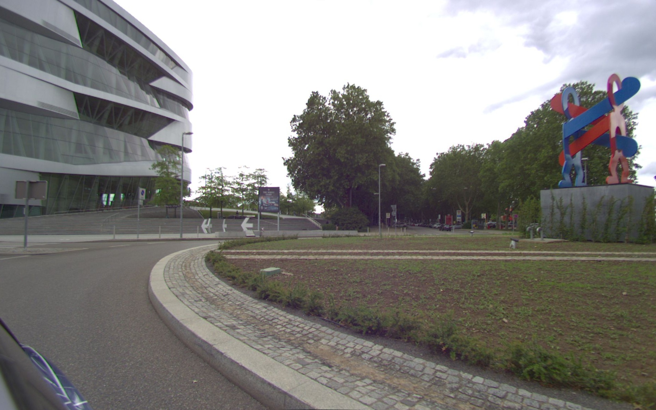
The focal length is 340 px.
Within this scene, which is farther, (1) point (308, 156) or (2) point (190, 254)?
(1) point (308, 156)

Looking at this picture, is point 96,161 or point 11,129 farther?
point 96,161

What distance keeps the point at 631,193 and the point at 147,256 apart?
18.7 m

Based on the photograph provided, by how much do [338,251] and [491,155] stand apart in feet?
241

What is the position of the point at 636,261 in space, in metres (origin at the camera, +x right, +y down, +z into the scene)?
(7.43, 1.32, 8.07)

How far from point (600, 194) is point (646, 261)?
8.25 meters

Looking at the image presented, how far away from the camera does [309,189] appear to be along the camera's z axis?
52.1 m

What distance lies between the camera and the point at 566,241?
44.8 ft

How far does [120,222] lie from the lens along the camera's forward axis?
50478 millimetres

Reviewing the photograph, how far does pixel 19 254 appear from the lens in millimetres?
13921

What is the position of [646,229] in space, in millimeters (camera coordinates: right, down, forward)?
(12048, 915, 12681)

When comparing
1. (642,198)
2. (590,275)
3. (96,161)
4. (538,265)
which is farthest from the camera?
(96,161)

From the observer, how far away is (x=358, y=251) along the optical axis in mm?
11421

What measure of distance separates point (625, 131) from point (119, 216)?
64553 millimetres

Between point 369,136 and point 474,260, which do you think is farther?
point 369,136

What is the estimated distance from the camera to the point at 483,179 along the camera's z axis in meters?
70.7

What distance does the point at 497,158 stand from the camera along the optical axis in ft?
242

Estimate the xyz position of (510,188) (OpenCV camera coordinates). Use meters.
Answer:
(31.07, -2.47, 56.31)

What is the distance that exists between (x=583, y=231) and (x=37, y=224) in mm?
57904

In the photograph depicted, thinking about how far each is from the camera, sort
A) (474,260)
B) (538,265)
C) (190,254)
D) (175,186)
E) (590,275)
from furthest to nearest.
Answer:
(175,186) > (190,254) > (474,260) > (538,265) > (590,275)

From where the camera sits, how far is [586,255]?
29.6ft

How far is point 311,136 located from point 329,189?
860 centimetres

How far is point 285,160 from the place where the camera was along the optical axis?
56348mm
